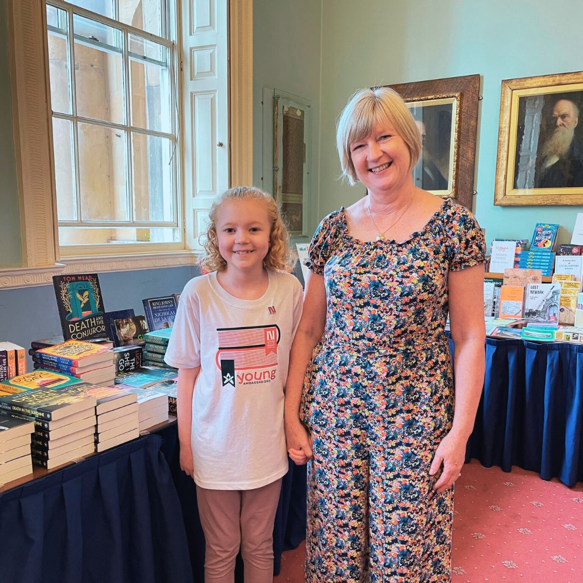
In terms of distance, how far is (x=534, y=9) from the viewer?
3.26m

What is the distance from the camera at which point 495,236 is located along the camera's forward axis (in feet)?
11.6

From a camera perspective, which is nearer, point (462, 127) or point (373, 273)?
point (373, 273)

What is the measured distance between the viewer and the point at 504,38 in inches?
133

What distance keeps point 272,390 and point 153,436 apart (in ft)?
1.23

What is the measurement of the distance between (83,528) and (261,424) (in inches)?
19.5

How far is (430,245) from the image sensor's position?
107 cm

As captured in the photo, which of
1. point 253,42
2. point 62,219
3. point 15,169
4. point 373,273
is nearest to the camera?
point 373,273

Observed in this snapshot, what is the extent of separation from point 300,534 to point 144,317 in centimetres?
105

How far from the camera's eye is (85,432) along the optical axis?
4.07ft

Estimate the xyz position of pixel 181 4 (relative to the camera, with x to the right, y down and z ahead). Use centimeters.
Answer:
(-70, -183, 326)

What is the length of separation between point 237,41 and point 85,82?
96 centimetres

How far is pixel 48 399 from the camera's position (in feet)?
4.05

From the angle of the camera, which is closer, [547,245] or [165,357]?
[165,357]

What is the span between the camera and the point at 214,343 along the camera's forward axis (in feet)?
4.18

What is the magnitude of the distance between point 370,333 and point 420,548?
48cm

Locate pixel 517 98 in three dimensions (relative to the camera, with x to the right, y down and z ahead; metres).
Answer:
(1.48, -1.26, 3.35)

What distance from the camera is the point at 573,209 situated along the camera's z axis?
3.25m

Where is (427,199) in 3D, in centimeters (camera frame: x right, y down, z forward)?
(30, -21, 114)

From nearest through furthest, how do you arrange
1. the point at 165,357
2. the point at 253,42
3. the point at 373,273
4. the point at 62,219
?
the point at 373,273, the point at 165,357, the point at 62,219, the point at 253,42

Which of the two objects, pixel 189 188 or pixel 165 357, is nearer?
pixel 165 357

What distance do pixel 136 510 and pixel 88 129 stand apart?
88.2 inches

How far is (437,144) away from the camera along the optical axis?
365cm
